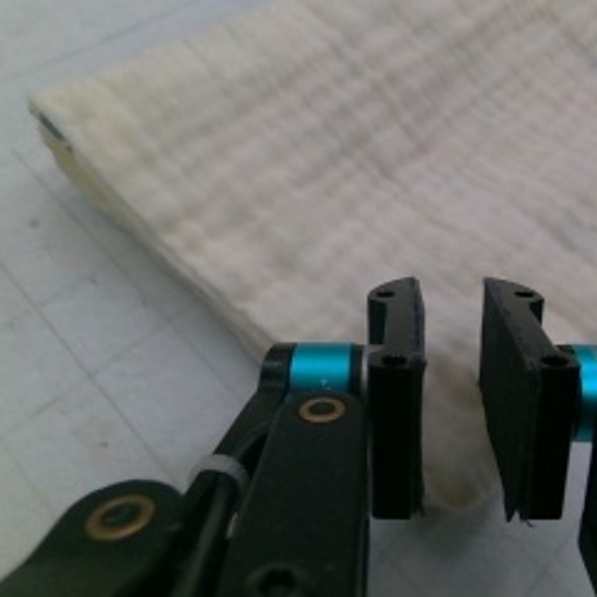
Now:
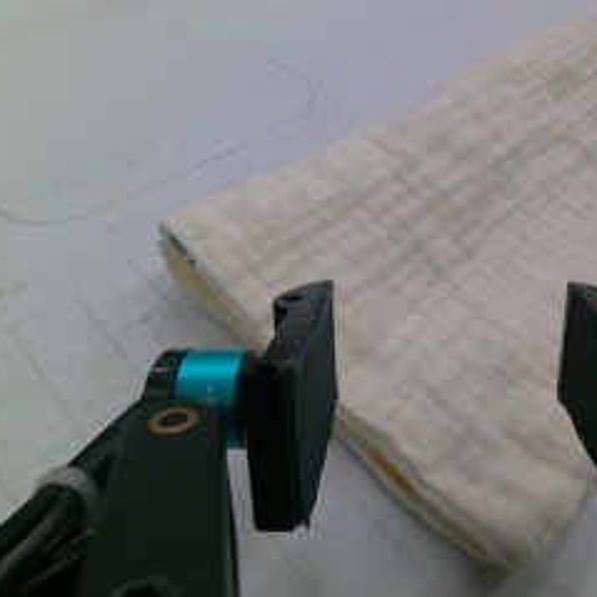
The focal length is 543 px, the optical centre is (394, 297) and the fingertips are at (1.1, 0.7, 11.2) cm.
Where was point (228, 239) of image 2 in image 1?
[116, 122]
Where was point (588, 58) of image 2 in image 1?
out of view
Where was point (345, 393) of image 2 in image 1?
[263, 312]
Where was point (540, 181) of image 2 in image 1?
[512, 64]
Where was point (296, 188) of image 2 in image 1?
[206, 61]
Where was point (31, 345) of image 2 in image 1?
out of view
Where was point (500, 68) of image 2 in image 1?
out of view
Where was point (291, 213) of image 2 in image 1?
[198, 92]
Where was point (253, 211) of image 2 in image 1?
[149, 87]
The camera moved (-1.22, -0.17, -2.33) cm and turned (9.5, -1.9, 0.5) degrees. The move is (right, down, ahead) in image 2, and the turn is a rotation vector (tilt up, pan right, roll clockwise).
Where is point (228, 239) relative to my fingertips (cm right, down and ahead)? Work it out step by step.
Same point in image 1: (116, 122)
Lens distortion: small
Corrected for the turn = (116, 122) rotated by (-9.5, 1.9, -0.5) degrees = (147, 221)
Disparity in x = 147 - 228 = -81 px
Pixels from centre = 147 - 394 = -247 px
Depth = (focal length × move right - pixels from centre × move ahead) / disparity = (543 × (-1.22) - (-247) × (-2.33)) / (-81) = (-662.46 - 575.51) / (-81) = -1237.97 / (-81) = 15.3 cm
Right of the camera = (x - centre x) × depth / focal length = (228 - 394) × 15.3 / 543 = -4.7 cm
Down from the camera = (y - centre y) × depth / focal length = (239 - 297) × 15.3 / 543 = -1.6 cm
From the fingertips = (right, down, depth) - fingertips = (-4.7, -1.6, 15.3) - (1.1, 0.7, 11.2) = (-5.8, -2.3, 4.1) cm
Between the fingers? no
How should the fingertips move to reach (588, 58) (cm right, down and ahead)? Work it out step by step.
Same point in image 1: out of view, so can't triangulate
Depth ≈ 25.0 cm
Right of the camera = (x - centre x) × depth / focal length = (588 - 394) × 25.0 / 543 = 8.9 cm
Down from the camera = (y - centre y) × depth / focal length = (58 - 297) × 25.0 / 543 = -11.0 cm
From the fingertips = (right, down, depth) - fingertips = (8.9, -11.0, 25.0) - (1.1, 0.7, 11.2) = (7.8, -11.7, 13.8) cm
Between the fingers? no
